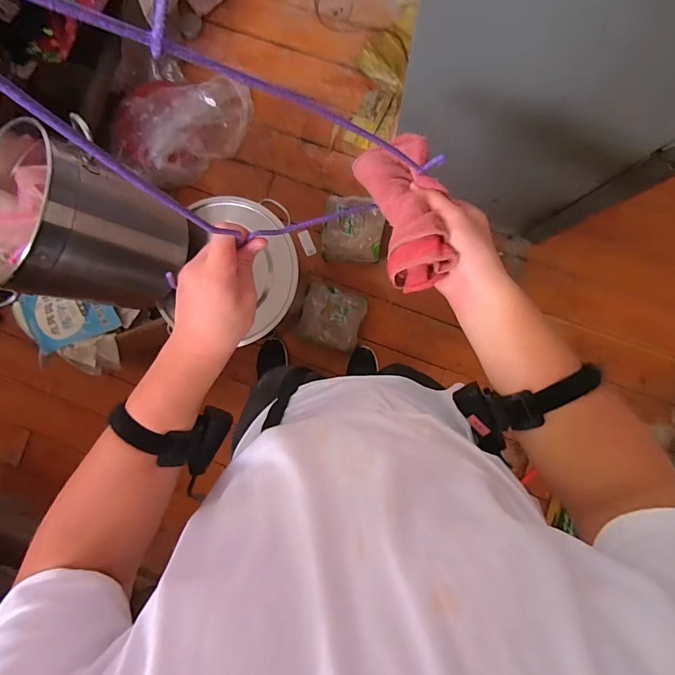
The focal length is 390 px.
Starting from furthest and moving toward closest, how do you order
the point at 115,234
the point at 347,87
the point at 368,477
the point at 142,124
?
the point at 347,87, the point at 142,124, the point at 115,234, the point at 368,477

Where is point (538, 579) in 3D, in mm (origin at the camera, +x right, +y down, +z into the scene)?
(106, 127, 219)

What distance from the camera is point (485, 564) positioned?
22.5cm

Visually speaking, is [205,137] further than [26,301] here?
Yes

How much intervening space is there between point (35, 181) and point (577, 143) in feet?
3.980

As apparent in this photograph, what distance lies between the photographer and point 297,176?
1548 mm

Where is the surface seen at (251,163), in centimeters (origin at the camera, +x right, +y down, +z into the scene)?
(-34.1, -68.3, 150.3)

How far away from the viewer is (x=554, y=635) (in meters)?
0.193

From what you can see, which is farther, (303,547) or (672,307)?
(672,307)

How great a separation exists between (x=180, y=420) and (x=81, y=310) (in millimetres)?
967

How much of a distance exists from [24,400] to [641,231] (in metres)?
2.397

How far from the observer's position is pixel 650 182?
852 millimetres

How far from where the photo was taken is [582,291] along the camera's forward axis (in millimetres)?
1427

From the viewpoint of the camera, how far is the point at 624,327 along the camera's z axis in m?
1.426

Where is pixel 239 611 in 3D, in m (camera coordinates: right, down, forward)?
(-0.055, 0.152, 0.226)

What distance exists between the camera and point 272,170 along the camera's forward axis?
1537mm

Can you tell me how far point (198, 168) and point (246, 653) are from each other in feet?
5.054

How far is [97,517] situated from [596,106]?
1.115m

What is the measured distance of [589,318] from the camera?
1.436m

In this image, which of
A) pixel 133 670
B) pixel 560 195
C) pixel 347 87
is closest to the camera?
pixel 133 670

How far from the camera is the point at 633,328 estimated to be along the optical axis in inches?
56.04

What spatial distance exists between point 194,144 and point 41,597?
4.766 ft

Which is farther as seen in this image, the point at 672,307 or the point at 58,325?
the point at 672,307
